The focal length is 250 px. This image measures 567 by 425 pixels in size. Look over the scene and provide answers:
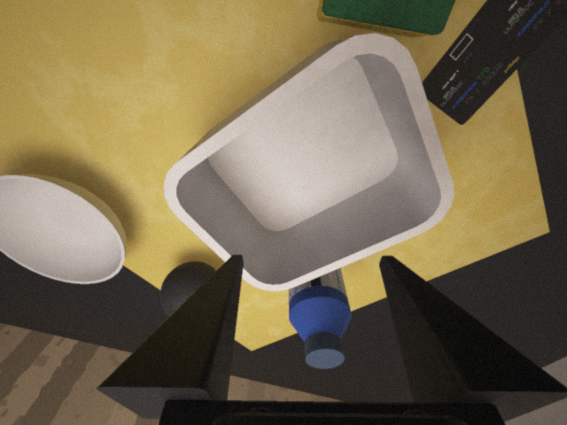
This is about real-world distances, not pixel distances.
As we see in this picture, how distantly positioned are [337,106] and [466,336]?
0.175m

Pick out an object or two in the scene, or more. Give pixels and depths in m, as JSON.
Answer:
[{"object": "card", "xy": [489, 53], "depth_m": 0.179}, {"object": "bottle", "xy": [321, 318], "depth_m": 0.198}, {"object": "ball", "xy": [182, 284], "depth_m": 0.248}, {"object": "bowl", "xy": [59, 229], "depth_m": 0.270}, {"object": "bin", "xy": [318, 166], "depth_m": 0.226}]

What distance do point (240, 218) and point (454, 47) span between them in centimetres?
21.2

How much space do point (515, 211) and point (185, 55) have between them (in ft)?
1.112

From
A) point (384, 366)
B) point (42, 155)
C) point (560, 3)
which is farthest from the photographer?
point (384, 366)

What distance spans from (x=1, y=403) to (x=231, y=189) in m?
0.499

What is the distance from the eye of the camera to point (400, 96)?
135 millimetres

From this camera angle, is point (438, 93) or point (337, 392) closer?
point (438, 93)

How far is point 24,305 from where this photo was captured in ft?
1.159

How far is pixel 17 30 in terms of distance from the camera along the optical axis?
17.6 cm

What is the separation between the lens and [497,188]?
0.782 ft

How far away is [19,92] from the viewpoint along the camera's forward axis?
0.199m

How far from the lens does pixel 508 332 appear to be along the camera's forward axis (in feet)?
1.218

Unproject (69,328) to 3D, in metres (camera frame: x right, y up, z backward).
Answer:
(-0.335, -0.183, -0.385)

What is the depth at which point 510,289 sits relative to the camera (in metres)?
0.320

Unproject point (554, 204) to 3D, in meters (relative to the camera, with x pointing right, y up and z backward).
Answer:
(0.275, 0.008, -0.249)

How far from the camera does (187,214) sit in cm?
16.8

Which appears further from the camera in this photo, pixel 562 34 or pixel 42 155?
pixel 42 155
